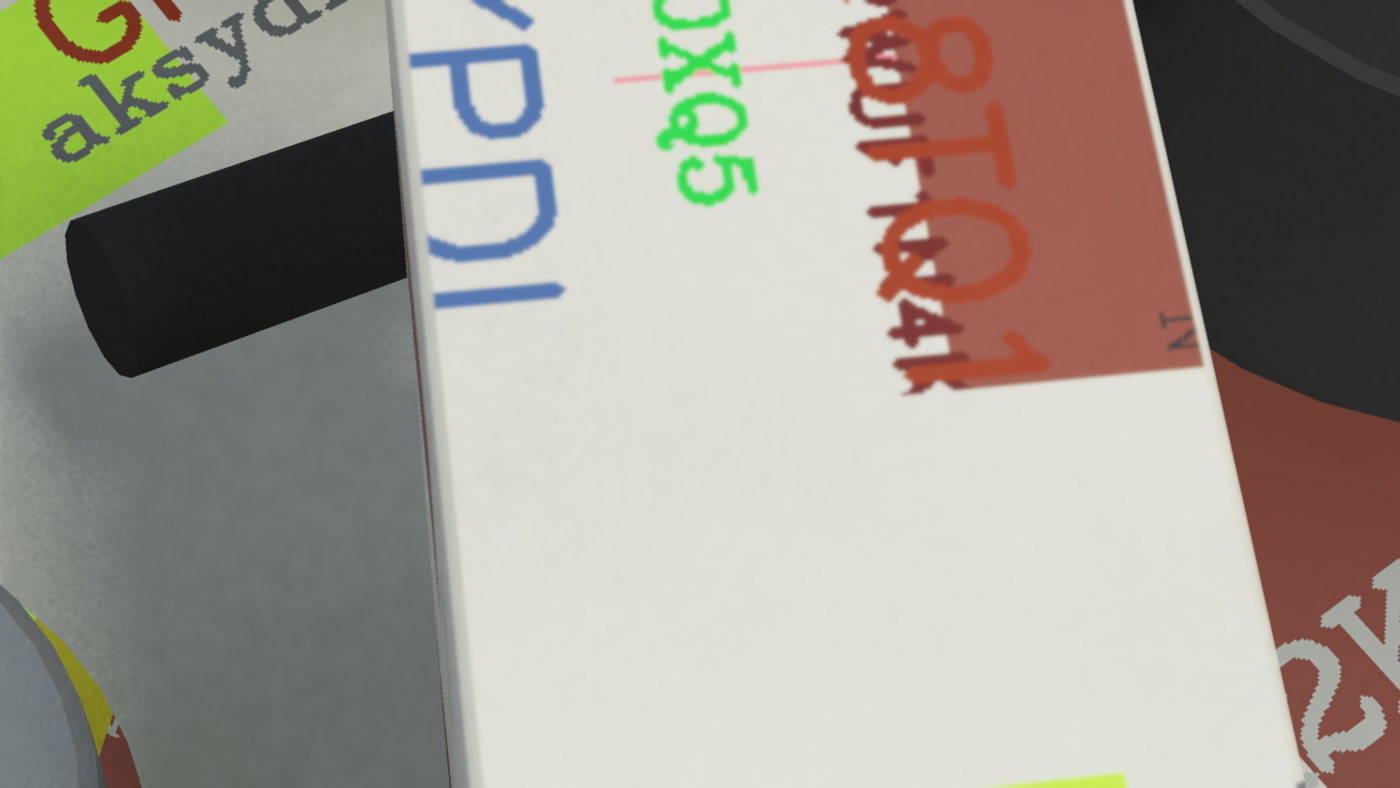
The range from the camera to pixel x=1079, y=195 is 9 inches.
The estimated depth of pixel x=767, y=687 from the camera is 8 inches.
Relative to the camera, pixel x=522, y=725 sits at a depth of 8 inches.
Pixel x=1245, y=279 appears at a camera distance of 21 inches.
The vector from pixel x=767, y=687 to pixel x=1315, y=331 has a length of 14 inches.
